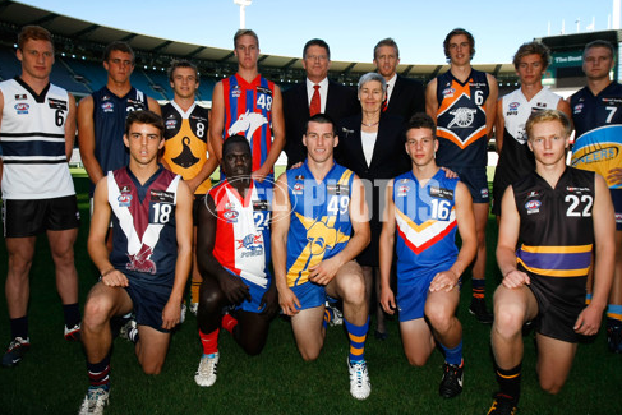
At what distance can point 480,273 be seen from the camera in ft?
13.5

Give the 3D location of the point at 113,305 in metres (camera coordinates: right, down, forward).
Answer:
(-1.27, 0.63, 2.77)

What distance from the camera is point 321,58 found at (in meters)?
4.12

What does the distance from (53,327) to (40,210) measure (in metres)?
1.17

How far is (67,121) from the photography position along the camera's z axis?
3616 millimetres

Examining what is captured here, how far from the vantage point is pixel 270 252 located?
3636 millimetres

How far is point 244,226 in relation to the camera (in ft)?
11.3

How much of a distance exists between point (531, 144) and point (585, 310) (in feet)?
3.62

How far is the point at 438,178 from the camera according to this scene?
10.5ft

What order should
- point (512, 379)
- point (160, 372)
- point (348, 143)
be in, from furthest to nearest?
point (348, 143) → point (160, 372) → point (512, 379)

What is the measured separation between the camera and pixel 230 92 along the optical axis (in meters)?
4.21

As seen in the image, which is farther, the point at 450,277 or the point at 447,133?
the point at 447,133

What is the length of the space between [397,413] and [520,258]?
4.30 feet

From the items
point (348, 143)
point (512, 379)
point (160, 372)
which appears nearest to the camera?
point (512, 379)

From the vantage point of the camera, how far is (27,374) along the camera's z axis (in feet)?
9.95

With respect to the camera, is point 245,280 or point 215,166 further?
point 215,166

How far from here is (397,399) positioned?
2704 millimetres

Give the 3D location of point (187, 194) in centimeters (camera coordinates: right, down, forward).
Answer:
(-89, -9, 307)

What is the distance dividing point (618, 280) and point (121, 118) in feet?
15.1

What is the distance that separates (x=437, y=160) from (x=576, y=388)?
7.26 feet

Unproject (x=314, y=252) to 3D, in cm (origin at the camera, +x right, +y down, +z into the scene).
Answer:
(3, 36, 339)

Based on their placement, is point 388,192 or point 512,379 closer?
point 512,379

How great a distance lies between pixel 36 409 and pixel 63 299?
1.19m
